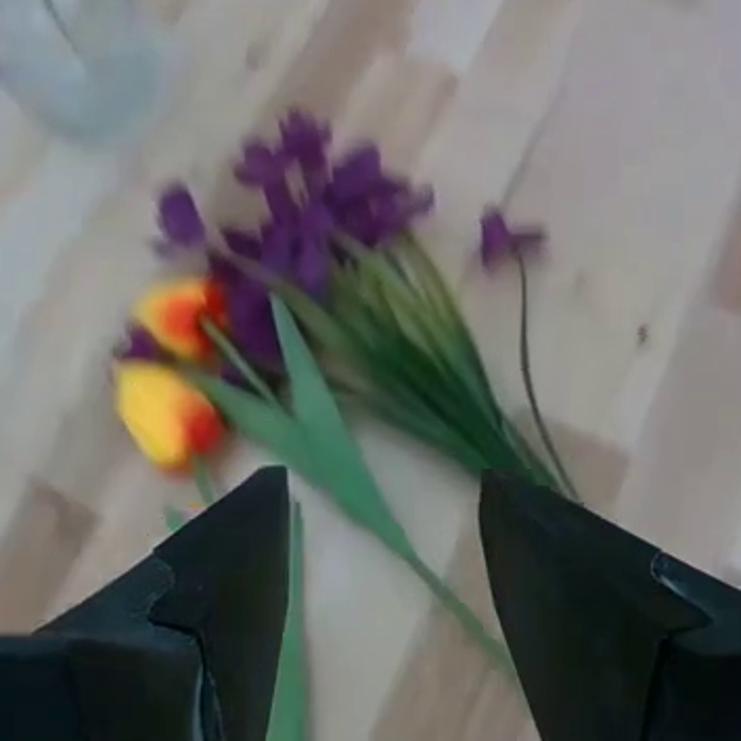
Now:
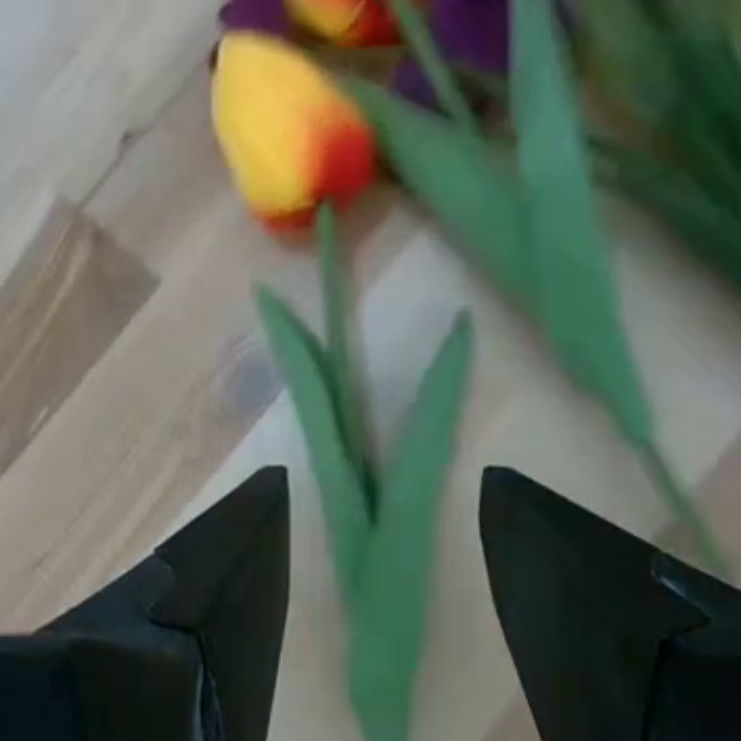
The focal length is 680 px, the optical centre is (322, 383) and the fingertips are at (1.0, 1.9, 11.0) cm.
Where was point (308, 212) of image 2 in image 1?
[187, 460]
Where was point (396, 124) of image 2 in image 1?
[227, 399]
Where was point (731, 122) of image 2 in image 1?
[396, 364]
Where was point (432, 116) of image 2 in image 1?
[246, 393]
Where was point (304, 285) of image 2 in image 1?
[193, 501]
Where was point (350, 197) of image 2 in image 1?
[207, 445]
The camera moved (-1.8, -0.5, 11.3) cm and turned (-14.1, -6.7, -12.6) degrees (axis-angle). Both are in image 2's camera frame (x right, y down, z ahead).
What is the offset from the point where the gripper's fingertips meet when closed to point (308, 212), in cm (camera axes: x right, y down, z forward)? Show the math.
Same point in image 1: (187, 460)
Lens distortion: small
Without the rotation = (187, 460) rotated by (14.1, 6.7, 12.6) degrees = (272, 271)
Disparity in y = 271 − 212 = 59 px
Pixels from centre = 271 − 383 = -112 px
Depth = (focal length × move down − pixels from centre × move ahead) / disparity = (680 × (-0.5) − (-112) × 11.3) / 59 = (-340 − (-1265.6)) / 59 = 925.6 / 59 = 15.7 cm
Right of the camera = (x − centre x) × depth / focal length = (308 − 322) × 15.7 / 680 = -0.3 cm
Down from the camera = (y − centre y) × depth / focal length = (212 − 383) × 15.7 / 680 = -3.9 cm
Offset = (right, down, depth) − fingertips = (-0.3, -3.9, 15.7) − (1.0, 1.9, 11.0) = (-1.3, -5.8, 4.7) cm
Would closing now pinch that exact spot? no
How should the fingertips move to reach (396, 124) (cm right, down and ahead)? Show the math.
Same point in image 1: (227, 399)
Lens distortion: small
Without the rotation = (227, 399) rotated by (14.1, 6.7, 12.6) degrees = (323, 218)
Disparity in y = 218 − 124 = 94 px
Pixels from centre = 218 − 383 = -165 px
Depth = (focal length × move down − pixels from centre × move ahead) / disparity = (680 × (-0.5) − (-165) × 11.3) / 94 = (-340 − (-1864.5)) / 94 = 1524.5 / 94 = 16.2 cm
Right of the camera = (x − centre x) × depth / focal length = (396 − 322) × 16.2 / 680 = 1.8 cm
Down from the camera = (y − centre y) × depth / focal length = (124 − 383) × 16.2 / 680 = -6.2 cm
Offset = (right, down, depth) − fingertips = (1.8, -6.2, 16.2) − (1.0, 1.9, 11.0) = (0.8, -8.1, 5.2) cm
Would closing now pinch that exact spot? no
